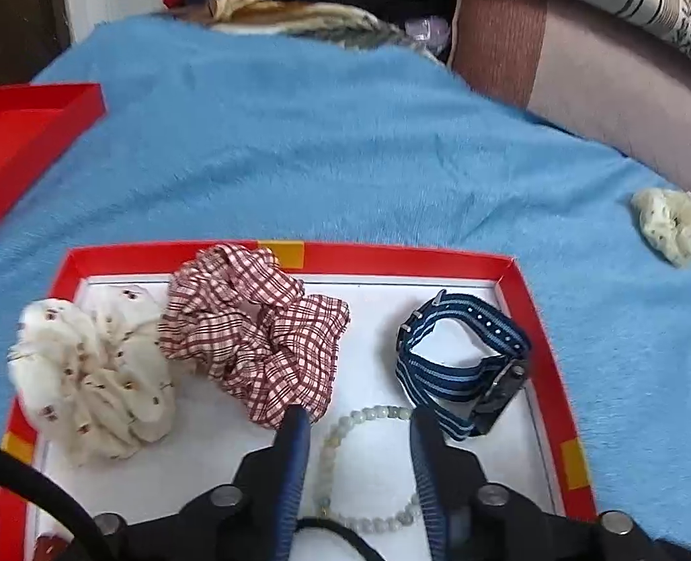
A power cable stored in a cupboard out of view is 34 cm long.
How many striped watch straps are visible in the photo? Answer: One watch strap
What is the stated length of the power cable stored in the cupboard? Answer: The power cable is stated to be 34 cm long.
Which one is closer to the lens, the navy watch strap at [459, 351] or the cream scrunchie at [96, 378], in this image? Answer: the cream scrunchie
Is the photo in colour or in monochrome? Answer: Colour
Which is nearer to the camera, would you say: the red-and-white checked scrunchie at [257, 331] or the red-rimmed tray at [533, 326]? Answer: the red-and-white checked scrunchie
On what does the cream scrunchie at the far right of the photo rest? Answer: On the blue fabric
